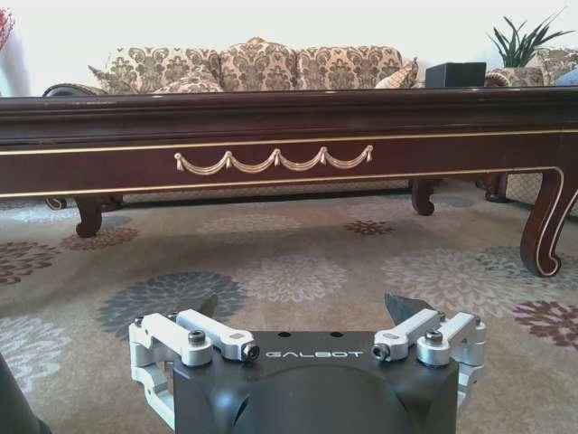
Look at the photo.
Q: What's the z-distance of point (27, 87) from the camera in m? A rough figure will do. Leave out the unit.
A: 2.5
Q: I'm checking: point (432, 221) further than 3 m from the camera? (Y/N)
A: N
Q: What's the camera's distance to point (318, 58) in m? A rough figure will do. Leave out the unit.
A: 2.4
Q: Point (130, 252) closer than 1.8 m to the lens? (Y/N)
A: Y
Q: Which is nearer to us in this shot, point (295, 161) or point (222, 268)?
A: point (295, 161)
